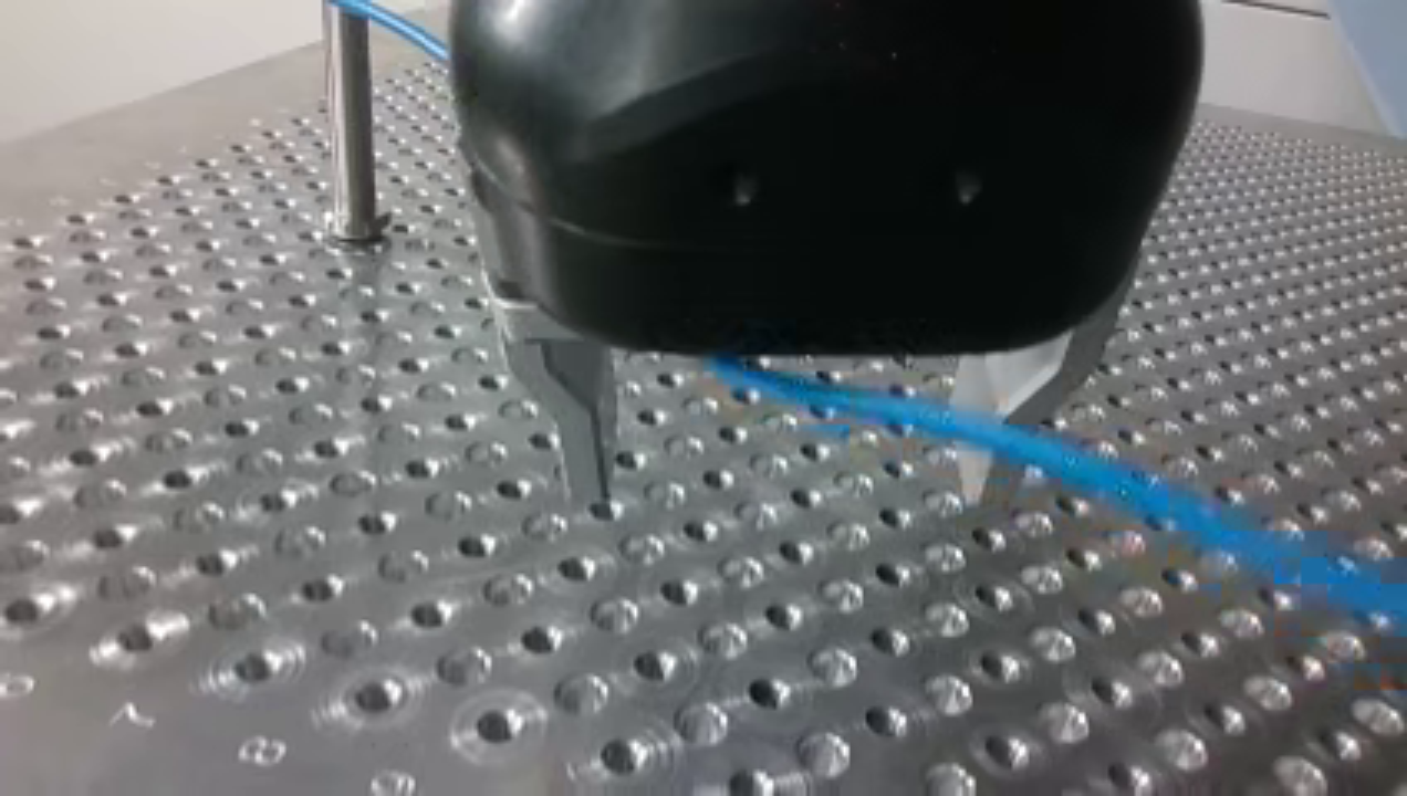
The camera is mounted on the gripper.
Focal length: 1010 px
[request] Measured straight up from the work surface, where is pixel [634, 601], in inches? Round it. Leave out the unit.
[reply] 0
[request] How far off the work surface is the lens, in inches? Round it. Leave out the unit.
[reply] 5
